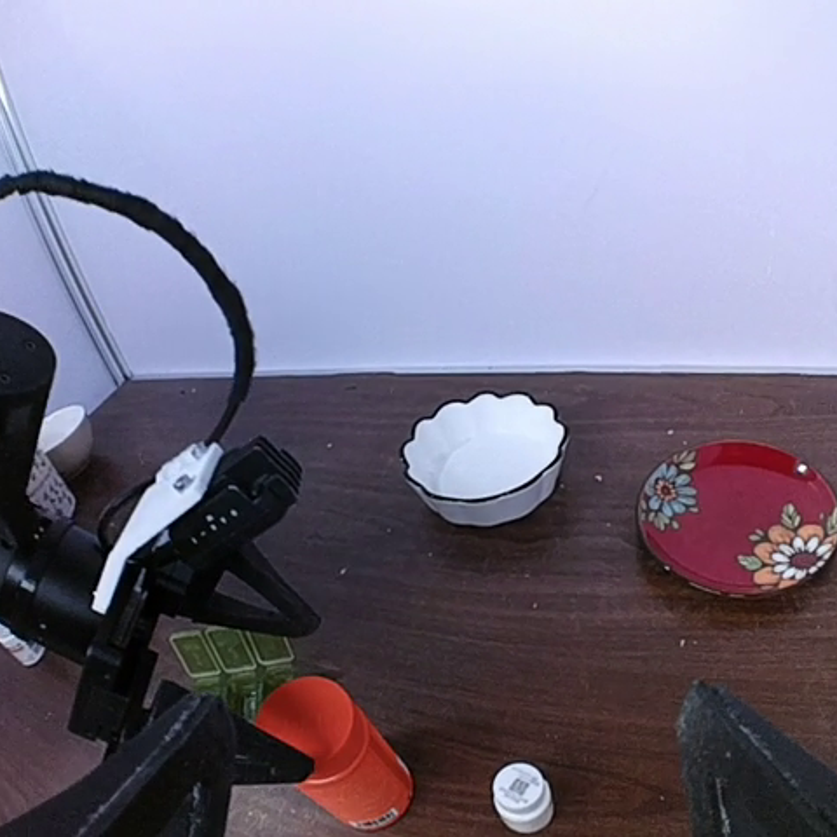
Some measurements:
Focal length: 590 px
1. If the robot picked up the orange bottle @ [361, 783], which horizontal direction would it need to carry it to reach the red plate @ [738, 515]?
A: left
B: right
B
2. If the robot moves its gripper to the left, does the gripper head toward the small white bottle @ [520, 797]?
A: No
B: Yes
A
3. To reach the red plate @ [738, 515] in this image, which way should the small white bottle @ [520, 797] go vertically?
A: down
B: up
B
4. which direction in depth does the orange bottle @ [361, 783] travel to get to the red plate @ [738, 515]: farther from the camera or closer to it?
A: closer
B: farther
B
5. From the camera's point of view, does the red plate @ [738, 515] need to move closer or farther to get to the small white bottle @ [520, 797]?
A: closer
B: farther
A
